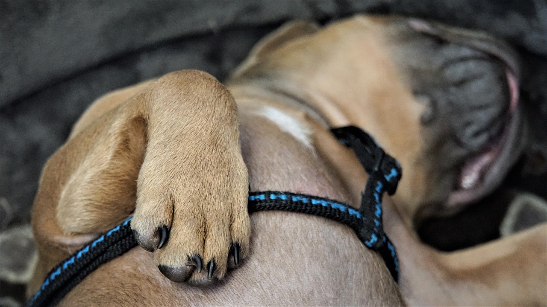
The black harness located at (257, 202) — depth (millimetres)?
The depth is 299 millimetres.
